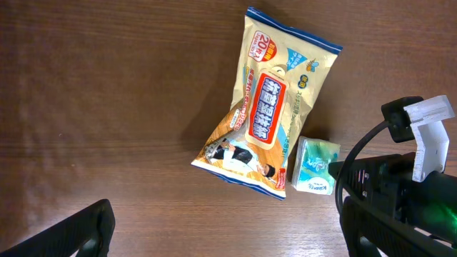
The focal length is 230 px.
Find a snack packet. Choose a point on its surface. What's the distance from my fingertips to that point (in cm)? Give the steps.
Where the fingertips would meet: at (227, 211), depth ≈ 9.5 cm
Snack packet: at (288, 57), depth ≈ 30.3 cm
Ahead = object depth - fingertip depth = 30.3 - 9.5 = 20.8 cm
Right of the fingertips ≈ 7.7 cm
Down from the fingertips ≈ -12.7 cm
Straight-line distance = sqrt(ahead^2 + right^2 + down^2) = sqrt(20.8^2 + 7.7^2 + (-12.7)^2) = 25.6 cm
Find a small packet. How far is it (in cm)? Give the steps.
Position in the image: (318, 152)
Edge pixels: (311, 192), (320, 140)
Apparent span = sqrt((320 - 311)^2 + (192 - 140)^2) = 53 px
Real span ≈ 7.3 cm
Distance from the camera = focal length * real span / apparent span = 230 * 7.3 / 53 = 31.7 cm
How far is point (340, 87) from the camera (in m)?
0.339
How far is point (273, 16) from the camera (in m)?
0.321
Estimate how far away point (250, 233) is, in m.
0.350
